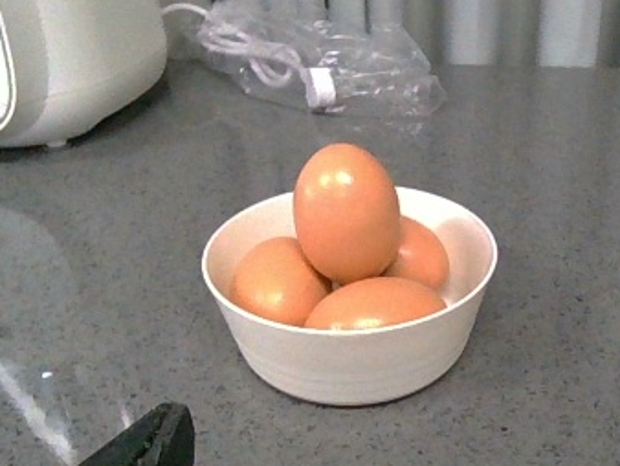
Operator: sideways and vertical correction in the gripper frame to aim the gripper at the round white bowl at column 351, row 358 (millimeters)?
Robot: 32 mm left, 89 mm down.
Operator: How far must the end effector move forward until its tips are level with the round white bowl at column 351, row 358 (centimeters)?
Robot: Approx. 13 cm.
